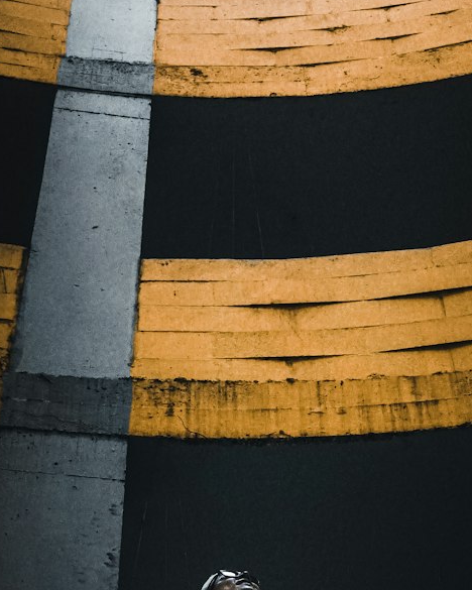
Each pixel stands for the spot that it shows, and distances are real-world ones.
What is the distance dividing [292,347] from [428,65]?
3006 mm

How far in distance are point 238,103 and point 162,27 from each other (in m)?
1.16

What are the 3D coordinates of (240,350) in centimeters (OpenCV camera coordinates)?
(3, 40, 738)

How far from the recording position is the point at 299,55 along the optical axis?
9192 millimetres

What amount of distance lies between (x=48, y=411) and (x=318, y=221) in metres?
2.85

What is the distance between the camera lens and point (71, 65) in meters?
9.07

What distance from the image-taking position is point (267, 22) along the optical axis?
31.1 feet

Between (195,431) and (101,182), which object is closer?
(195,431)

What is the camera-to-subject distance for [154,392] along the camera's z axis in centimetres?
715

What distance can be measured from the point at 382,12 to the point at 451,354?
363 cm

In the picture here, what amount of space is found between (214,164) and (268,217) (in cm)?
69

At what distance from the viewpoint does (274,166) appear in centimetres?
878

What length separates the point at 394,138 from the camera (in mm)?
8681

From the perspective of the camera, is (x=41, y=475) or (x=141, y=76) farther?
(x=141, y=76)

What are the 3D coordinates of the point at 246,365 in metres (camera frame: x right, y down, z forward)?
(0.08, 0.51, 7.30)

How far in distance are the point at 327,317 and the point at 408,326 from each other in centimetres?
60

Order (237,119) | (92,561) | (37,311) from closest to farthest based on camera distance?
1. (92,561)
2. (37,311)
3. (237,119)

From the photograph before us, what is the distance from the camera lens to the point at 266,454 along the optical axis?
7.03 meters

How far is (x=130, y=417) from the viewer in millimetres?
7012

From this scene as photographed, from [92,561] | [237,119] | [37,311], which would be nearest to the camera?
[92,561]

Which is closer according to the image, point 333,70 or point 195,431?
point 195,431

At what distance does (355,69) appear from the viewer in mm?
8988

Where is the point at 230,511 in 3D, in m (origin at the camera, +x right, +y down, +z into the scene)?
(-0.04, 1.60, 7.43)
